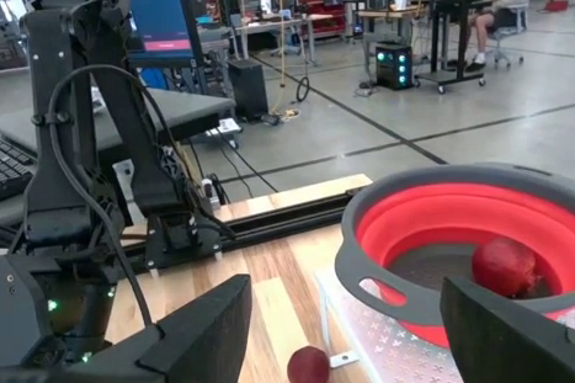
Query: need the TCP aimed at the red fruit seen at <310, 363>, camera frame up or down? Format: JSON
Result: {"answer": "down"}
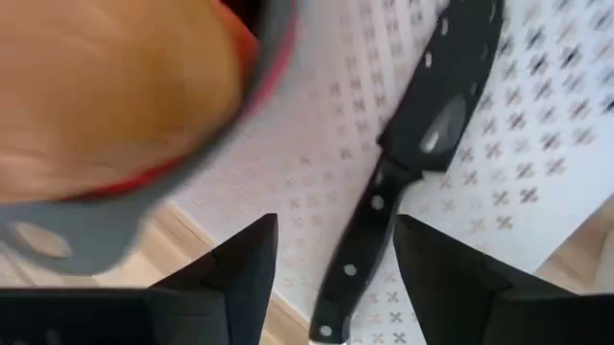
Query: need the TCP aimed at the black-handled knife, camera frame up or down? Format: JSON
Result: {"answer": "up"}
